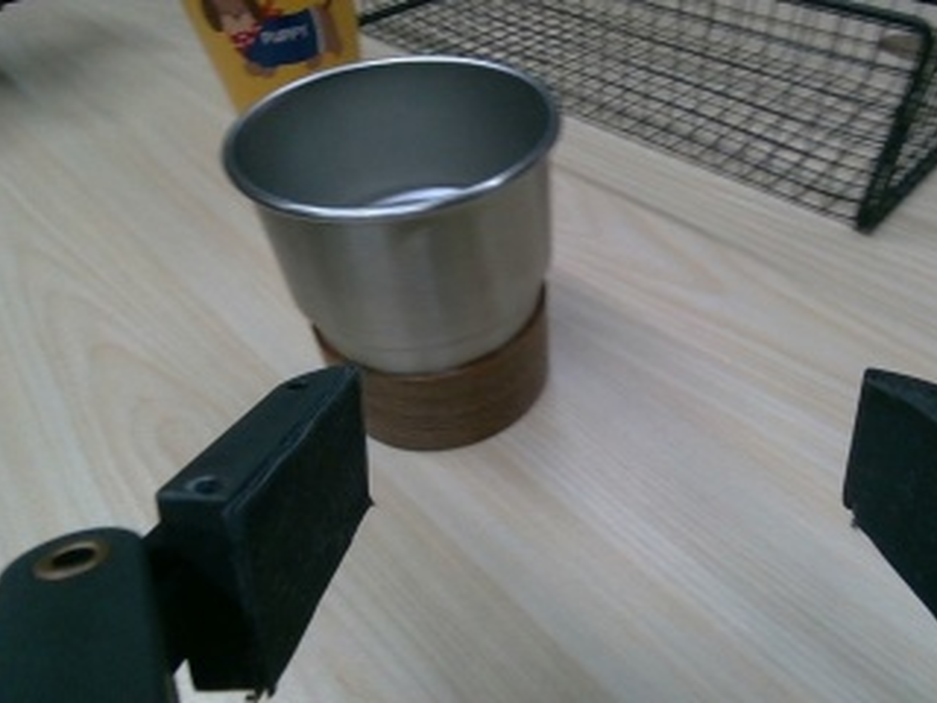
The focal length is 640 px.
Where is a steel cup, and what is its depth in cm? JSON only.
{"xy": [408, 221], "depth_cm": 12.5}
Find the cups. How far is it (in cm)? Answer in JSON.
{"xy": [408, 262], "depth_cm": 13.3}
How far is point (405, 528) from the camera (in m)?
0.17
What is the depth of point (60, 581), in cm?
5.5
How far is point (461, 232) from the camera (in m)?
0.13
